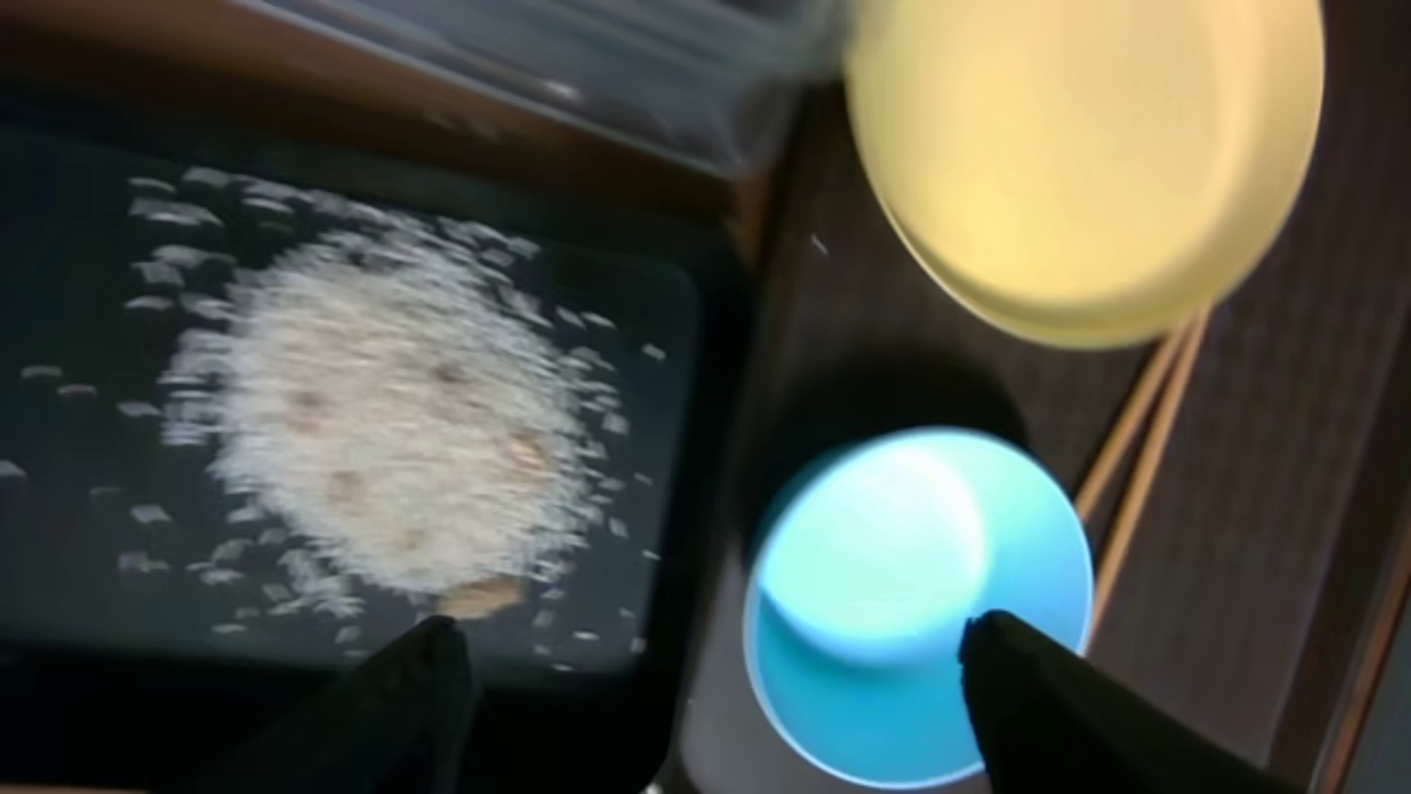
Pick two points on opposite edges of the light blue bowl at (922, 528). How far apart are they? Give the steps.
Actual span ~ 12.2 cm
Edges: (788, 741), (1026, 457)
Span in the image = sqrt((1026 - 788)**2 + (741 - 457)**2) = 371 px
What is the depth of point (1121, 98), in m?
0.268
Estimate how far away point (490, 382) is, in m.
0.238
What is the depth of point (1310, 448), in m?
0.307
